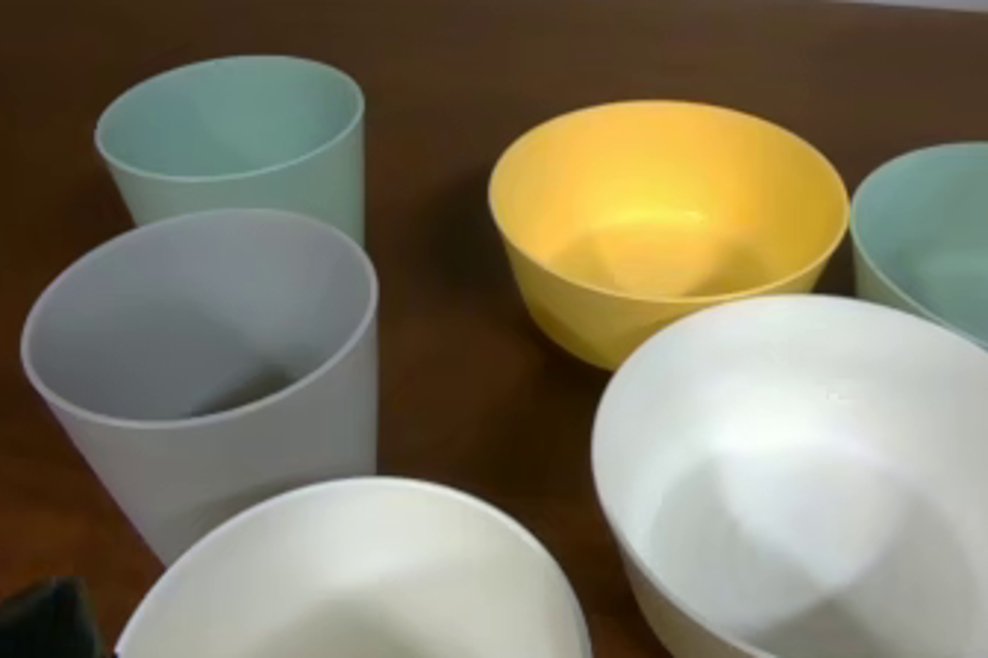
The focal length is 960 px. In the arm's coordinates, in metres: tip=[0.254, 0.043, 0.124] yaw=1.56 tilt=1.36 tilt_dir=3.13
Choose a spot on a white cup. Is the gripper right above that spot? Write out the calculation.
White cup: pixel (198, 345)
Going straight down, the gripper lands: below the picture
Error right in the picture ≈ -0.102 m
Error up in the picture ≈ 0.139 m
Picture right, in the arm's axes = (cos(yaw), sin(yaw)) = (cos(1.56), sin(1.56)) = (0.011, 1.000)
Picture up, in the arm's axes = (-sin(yaw), cos(yaw)) = (-1.000, 0.011)
Move = error right · picture right + error up · picture up = -0.102 · (0.011, 1.000) + 0.139 · (-1.000, 0.011) = (-0.140, -0.100) m
New position = tip + move = (0.254, 0.043) + (-0.140, -0.100) = (0.114, -0.057) m
Distance to move = √((-0.140)² + (-0.100)²) = 0.172 m
Lined up (within 0.02 m)? 0.172 ≥ 0.02, so no
